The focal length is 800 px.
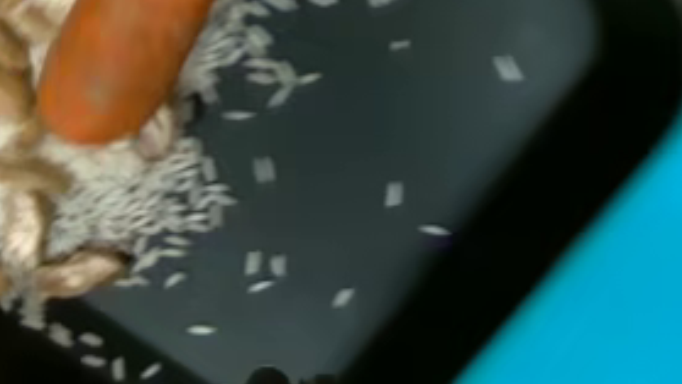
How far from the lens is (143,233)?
8.57 inches

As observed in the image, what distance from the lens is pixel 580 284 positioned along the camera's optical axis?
0.705 ft

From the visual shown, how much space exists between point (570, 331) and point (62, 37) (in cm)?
15.0

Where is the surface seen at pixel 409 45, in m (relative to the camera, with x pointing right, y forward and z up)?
(0.017, 0.196, 0.037)

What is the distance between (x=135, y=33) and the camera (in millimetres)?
163

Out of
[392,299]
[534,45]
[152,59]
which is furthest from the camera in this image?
[392,299]

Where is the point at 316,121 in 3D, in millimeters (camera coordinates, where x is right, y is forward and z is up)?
(-7, 204, 19)

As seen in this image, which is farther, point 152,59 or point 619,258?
point 619,258

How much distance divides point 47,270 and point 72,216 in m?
0.018

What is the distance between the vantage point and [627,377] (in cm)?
22.3

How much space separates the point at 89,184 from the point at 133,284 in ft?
0.105

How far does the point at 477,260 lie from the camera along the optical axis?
0.209 metres

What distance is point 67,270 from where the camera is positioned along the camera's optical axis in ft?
0.721

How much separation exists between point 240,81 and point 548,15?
0.078 metres

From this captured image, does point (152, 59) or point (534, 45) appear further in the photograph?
point (534, 45)

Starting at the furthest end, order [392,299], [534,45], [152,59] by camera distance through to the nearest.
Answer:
[392,299], [534,45], [152,59]

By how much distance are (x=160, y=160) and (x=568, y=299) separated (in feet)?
0.374

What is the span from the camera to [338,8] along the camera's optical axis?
0.194 metres

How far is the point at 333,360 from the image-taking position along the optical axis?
0.226m

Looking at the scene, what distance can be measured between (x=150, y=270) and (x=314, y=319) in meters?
0.048

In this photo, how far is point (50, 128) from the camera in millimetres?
203

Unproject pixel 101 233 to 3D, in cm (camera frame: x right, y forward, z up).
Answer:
(-6.7, 21.8, -1.1)
